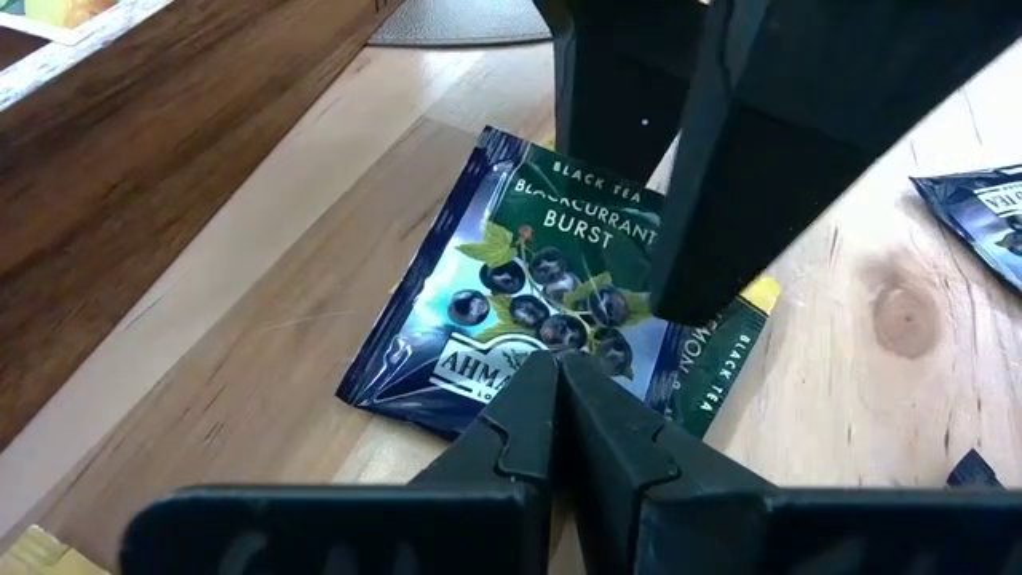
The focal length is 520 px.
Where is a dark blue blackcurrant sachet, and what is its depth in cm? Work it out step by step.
Position in the image: (527, 280)
Edges: (417, 252), (716, 411)
Span in the image = √((716 − 417)² + (411 − 252)²) = 339 px
Real span ≈ 6.9 cm
Depth = focal length × real span / span in the image = 520 × 6.9 / 339 = 10.6 cm
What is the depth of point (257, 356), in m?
0.101
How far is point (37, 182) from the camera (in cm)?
10.1
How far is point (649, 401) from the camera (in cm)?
9.8
